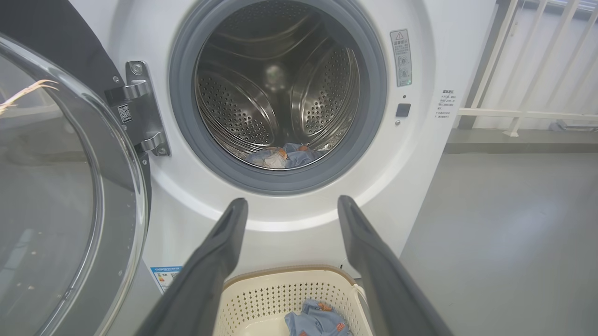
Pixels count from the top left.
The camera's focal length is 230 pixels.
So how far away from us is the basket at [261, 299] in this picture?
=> About 0.492 metres.
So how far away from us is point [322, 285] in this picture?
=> About 0.493 metres.
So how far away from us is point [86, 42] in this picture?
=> About 0.223 metres.
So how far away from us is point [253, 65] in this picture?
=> About 0.570 metres.
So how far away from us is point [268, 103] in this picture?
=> About 0.620 metres.
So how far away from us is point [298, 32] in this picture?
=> About 0.525 metres.
